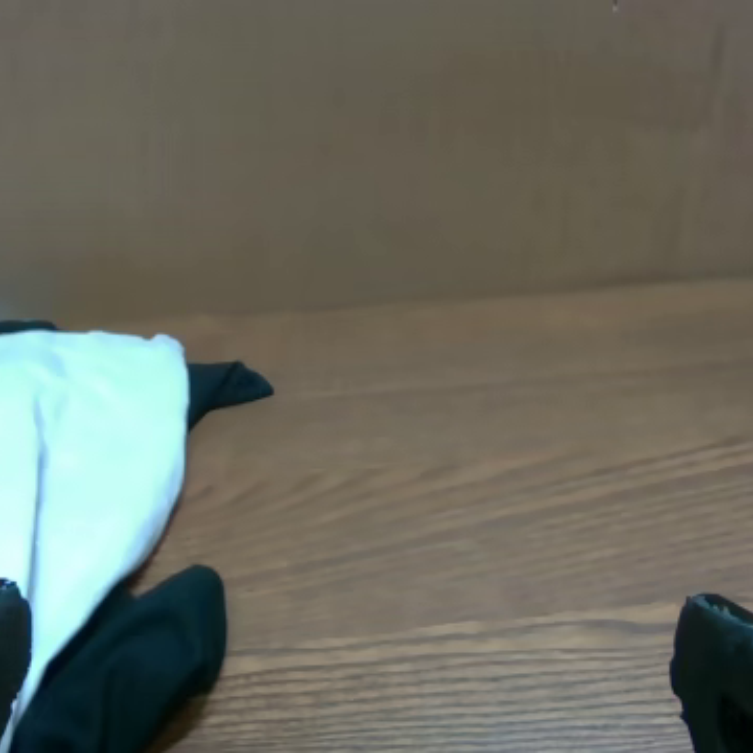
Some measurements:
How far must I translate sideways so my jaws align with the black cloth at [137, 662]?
Left by 3.1 inches.

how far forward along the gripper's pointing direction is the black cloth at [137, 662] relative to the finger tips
4.2 inches.

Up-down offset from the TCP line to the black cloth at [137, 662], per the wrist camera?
Down by 5.1 inches.

